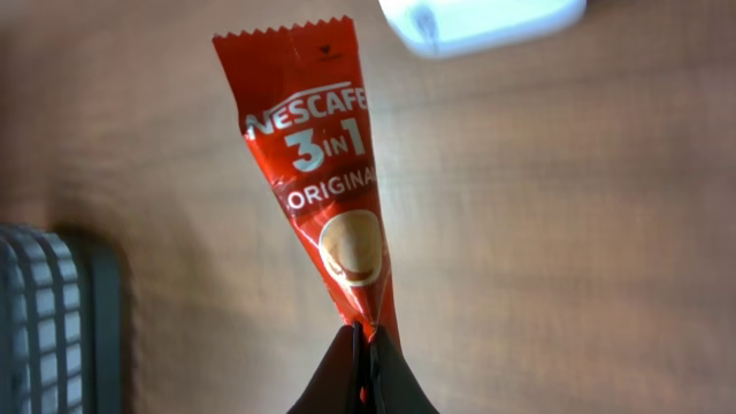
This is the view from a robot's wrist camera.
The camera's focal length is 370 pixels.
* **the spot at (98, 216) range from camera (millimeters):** 454
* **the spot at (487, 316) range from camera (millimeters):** 221
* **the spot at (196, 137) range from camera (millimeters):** 351
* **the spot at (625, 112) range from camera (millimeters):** 182
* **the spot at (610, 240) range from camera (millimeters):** 188
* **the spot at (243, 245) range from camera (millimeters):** 325
